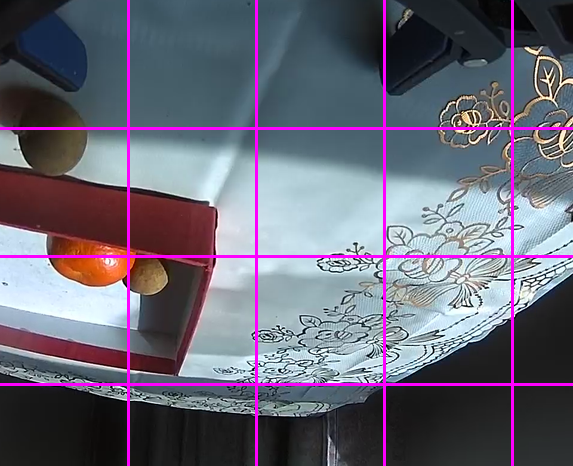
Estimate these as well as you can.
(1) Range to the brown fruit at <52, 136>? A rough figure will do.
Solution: About 15 cm.
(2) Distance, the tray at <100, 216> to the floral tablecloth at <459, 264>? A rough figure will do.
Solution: About 22 cm.
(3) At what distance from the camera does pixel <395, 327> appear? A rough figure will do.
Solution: About 36 cm.
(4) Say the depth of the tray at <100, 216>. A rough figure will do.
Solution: About 19 cm.
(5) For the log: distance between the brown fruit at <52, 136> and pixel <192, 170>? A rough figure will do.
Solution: About 7 cm.
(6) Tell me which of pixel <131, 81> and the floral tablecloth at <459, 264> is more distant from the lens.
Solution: The floral tablecloth at <459, 264>.
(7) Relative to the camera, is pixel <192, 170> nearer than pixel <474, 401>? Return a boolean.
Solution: True
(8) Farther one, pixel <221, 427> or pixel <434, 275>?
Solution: Pixel <221, 427>.
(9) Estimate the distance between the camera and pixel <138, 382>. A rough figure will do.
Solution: About 49 cm.
